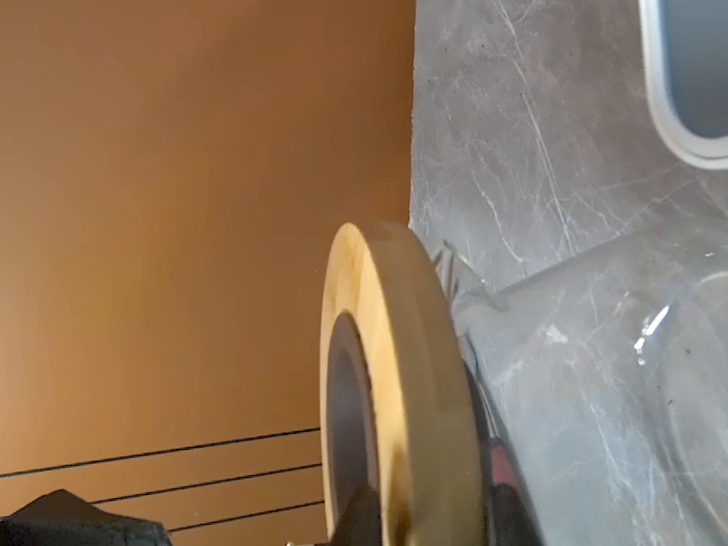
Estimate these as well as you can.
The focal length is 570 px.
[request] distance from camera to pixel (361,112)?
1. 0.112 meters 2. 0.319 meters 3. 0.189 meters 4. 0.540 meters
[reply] 4.
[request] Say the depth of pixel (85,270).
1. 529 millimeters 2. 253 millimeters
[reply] 1.
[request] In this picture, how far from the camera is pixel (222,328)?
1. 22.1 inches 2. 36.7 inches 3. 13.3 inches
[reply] 1.
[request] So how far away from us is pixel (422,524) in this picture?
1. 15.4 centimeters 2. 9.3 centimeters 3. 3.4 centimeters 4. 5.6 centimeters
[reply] 2.
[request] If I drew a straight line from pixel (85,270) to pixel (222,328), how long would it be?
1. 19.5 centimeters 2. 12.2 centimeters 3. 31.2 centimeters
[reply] 2.
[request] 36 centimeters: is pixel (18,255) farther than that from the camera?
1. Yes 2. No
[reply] 1.
